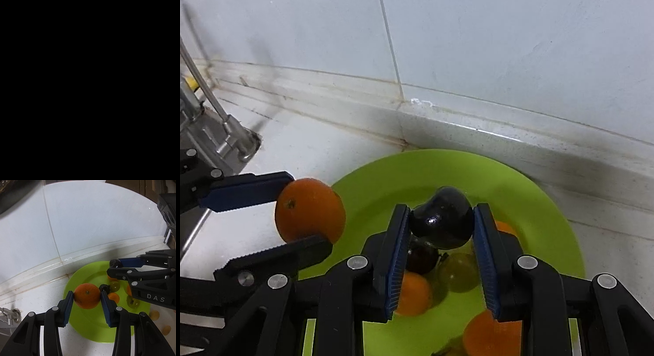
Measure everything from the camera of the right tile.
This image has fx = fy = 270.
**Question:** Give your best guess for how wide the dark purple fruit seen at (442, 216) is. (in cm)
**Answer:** 2.7 cm

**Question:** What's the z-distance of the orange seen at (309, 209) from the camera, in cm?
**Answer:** 11.8 cm

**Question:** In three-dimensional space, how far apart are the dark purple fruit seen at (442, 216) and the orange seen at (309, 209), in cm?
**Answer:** 6.6 cm

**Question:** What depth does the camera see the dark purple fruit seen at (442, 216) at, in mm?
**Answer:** 106 mm

